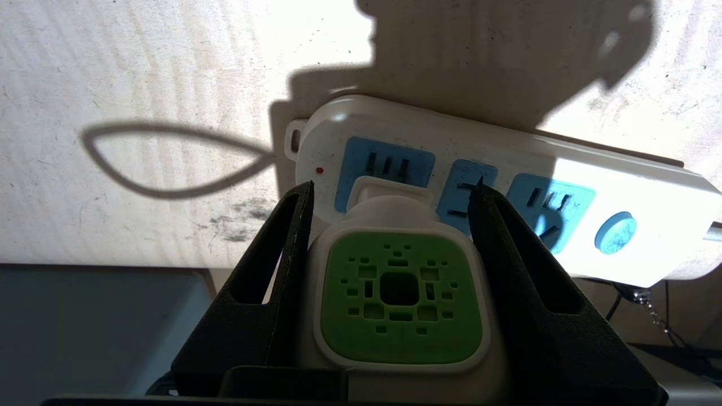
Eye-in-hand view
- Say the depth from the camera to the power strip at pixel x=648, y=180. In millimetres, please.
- Approx. 161mm
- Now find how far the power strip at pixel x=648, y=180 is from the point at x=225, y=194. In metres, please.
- Approx. 0.205m
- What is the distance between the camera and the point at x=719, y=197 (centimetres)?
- Approx. 16.5cm
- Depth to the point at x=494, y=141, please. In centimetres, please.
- Approx. 15.4cm
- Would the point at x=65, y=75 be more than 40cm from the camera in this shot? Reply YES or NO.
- NO
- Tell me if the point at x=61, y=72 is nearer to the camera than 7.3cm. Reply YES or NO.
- NO
